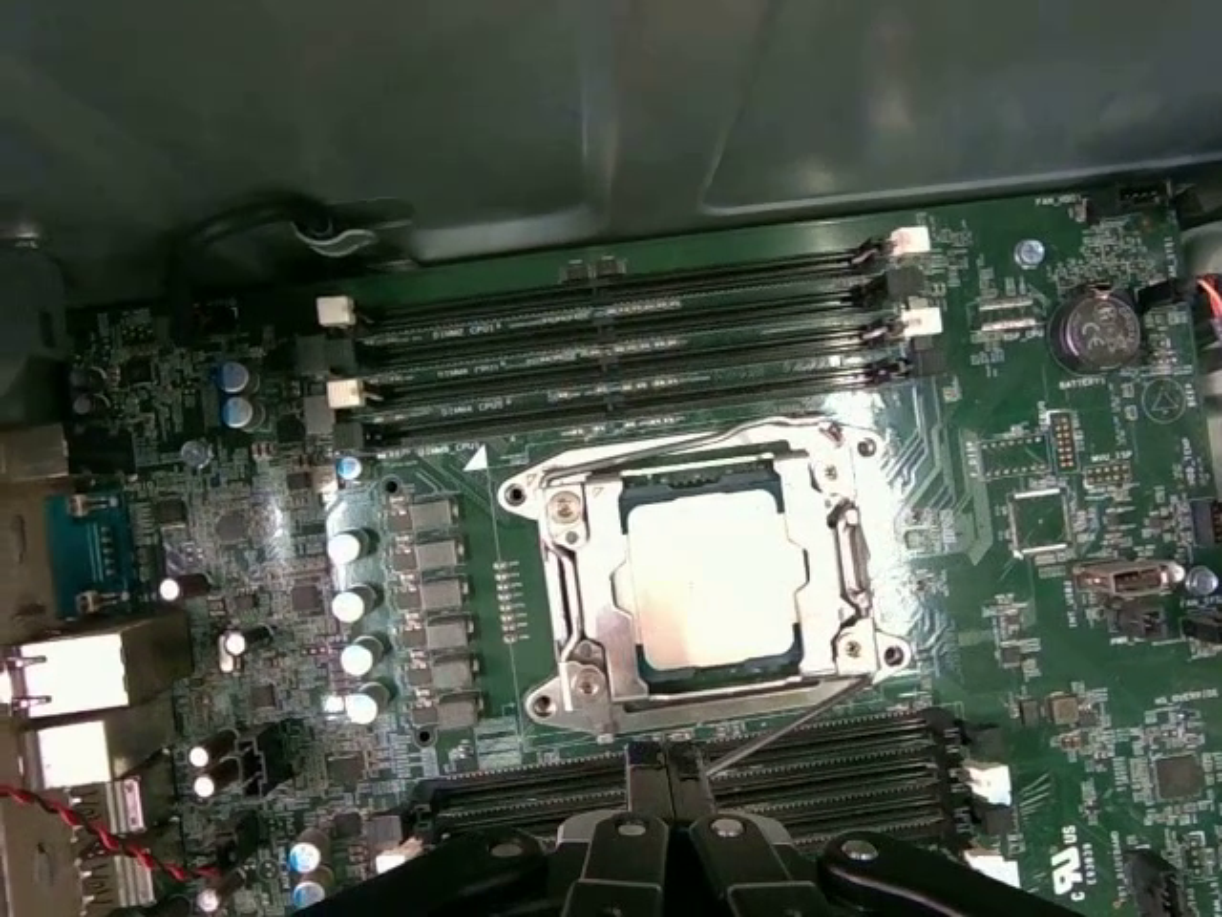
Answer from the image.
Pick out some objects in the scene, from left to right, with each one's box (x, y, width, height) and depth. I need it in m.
- green motherboard: [71, 191, 1151, 724], 0.197 m
- cylindrical capacitor: [158, 573, 54, 29], 0.190 m
- cylindrical capacitor: [187, 728, 52, 40], 0.189 m
- cylindrical capacitor: [193, 757, 49, 42], 0.188 m
- cylindrical capacitor: [216, 361, 42, 34], 0.191 m
- cylindrical capacitor: [221, 395, 44, 37], 0.190 m
- cylindrical capacitor: [221, 625, 52, 32], 0.186 m
- cylindrical capacitor: [288, 827, 42, 48], 0.190 m
- cylindrical capacitor: [290, 867, 44, 42], 0.190 m
- cylindrical capacitor: [327, 529, 47, 36], 0.191 m
- cylindrical capacitor: [330, 585, 48, 40], 0.190 m
- cylindrical capacitor: [340, 634, 44, 42], 0.190 m
- cylindrical capacitor: [346, 682, 45, 44], 0.190 m
- black RAM slot: [361, 361, 548, 86], 0.195 m
- black RAM slot: [361, 290, 521, 69], 0.198 m
- black RAM slot: [363, 325, 523, 74], 0.197 m
- black RAM slot: [378, 243, 508, 86], 0.201 m
- black RAM slot: [378, 334, 489, 82], 0.196 m

